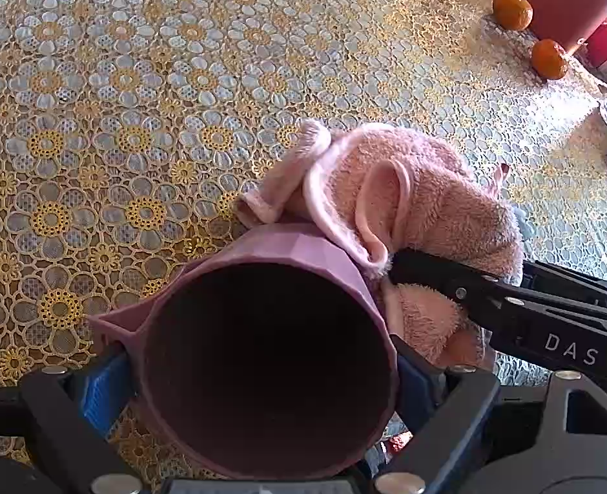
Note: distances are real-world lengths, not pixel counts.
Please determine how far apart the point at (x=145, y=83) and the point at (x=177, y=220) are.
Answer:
9.5 cm
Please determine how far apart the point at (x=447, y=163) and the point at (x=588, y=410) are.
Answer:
15.3 cm
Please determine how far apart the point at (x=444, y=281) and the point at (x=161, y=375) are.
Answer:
11.9 cm
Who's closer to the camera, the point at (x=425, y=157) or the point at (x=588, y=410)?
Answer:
the point at (x=588, y=410)
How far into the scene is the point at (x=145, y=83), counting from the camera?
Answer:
27.1 cm
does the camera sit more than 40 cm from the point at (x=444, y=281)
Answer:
no
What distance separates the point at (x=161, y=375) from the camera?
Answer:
12.8 cm
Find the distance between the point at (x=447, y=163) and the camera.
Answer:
21.6 cm
